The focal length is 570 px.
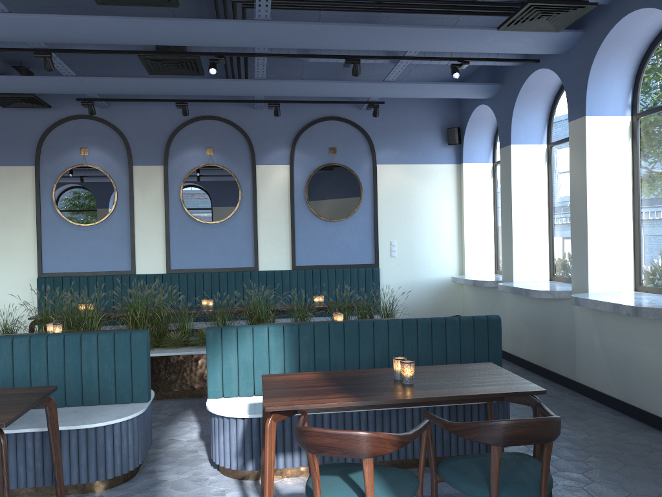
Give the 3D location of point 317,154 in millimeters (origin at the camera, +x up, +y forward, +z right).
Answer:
(1382, 8424, -204)

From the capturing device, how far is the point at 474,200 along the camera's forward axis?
864cm

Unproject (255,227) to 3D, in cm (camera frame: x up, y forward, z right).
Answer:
(30, 828, -109)

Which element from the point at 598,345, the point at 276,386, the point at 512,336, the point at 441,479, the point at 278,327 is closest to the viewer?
the point at 441,479

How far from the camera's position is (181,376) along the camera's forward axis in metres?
5.76

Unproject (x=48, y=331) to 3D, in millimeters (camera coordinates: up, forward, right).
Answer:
(-733, 5096, -2514)

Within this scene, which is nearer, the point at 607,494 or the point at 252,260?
the point at 607,494

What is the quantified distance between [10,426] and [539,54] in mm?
5995

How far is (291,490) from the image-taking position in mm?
3564

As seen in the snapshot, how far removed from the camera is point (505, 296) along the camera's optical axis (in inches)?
285

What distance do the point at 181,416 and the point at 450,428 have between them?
3308 mm

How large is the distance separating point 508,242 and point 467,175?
182 centimetres

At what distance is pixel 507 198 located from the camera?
281 inches

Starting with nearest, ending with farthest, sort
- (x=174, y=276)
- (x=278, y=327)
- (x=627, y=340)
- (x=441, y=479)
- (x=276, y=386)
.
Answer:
1. (x=441, y=479)
2. (x=276, y=386)
3. (x=278, y=327)
4. (x=627, y=340)
5. (x=174, y=276)

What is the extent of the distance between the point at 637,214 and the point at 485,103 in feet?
9.59

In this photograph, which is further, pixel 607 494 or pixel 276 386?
pixel 607 494

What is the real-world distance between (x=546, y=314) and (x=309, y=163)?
396 centimetres

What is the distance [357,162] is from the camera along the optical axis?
8504 millimetres

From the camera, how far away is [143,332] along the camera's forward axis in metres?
3.99

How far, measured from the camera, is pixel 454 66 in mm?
6166

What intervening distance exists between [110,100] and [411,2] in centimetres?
421

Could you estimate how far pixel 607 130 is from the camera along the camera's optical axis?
5.47 metres

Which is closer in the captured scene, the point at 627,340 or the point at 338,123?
the point at 627,340
